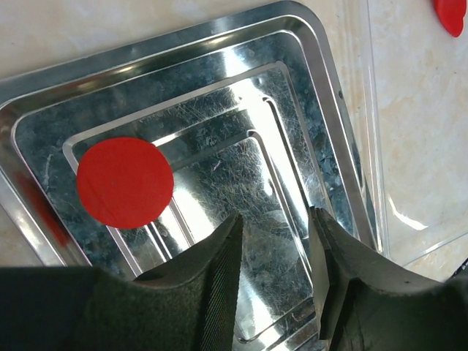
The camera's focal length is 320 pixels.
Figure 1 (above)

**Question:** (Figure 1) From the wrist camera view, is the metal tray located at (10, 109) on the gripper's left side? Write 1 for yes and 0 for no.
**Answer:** 1

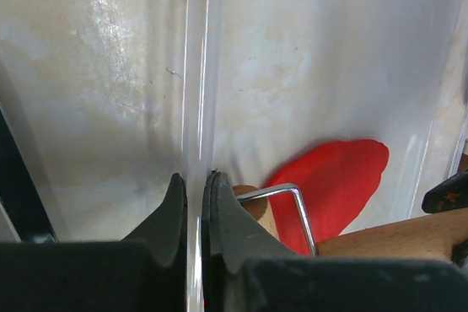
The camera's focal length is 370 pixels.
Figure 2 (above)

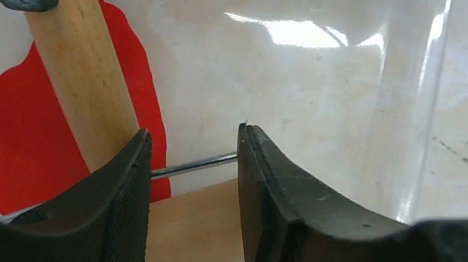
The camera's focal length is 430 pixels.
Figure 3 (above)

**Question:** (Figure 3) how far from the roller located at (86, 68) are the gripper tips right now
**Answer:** 4.5 cm.

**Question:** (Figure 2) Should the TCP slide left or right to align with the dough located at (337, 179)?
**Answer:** Right.

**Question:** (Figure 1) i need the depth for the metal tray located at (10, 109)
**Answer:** 18.5 cm.

